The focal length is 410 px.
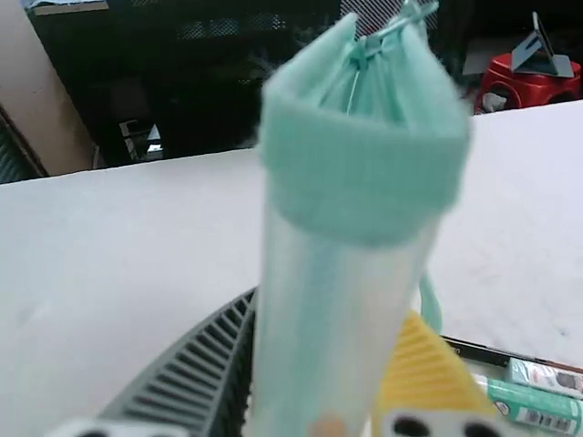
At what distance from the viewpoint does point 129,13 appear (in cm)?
46.7

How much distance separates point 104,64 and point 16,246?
1.08 metres

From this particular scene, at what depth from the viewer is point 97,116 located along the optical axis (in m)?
1.25

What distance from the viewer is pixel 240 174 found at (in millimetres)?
440

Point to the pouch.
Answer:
[364, 172]

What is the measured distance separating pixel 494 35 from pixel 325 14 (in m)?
1.27

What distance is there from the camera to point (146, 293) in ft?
1.04

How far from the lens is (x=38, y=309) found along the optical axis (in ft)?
1.02

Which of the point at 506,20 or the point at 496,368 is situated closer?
the point at 496,368

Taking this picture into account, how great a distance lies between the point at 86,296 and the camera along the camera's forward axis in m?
0.32

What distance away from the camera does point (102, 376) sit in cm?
26.5

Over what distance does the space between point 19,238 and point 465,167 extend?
1.383 feet

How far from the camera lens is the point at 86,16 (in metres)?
1.16

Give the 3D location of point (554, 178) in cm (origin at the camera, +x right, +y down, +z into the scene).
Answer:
(26.1, -4.1, 41.0)

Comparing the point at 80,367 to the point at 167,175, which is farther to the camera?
the point at 167,175

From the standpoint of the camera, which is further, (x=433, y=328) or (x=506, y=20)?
(x=506, y=20)

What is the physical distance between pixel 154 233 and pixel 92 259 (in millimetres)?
54

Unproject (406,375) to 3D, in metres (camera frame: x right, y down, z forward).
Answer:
(0.027, 0.036, 0.097)
